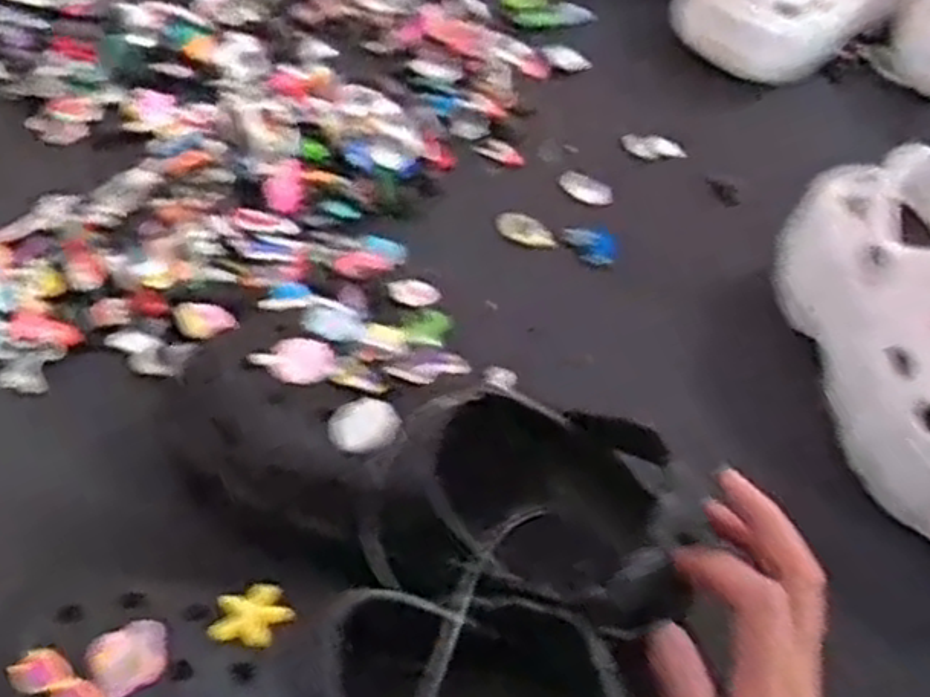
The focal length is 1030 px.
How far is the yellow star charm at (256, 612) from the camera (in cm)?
36.7
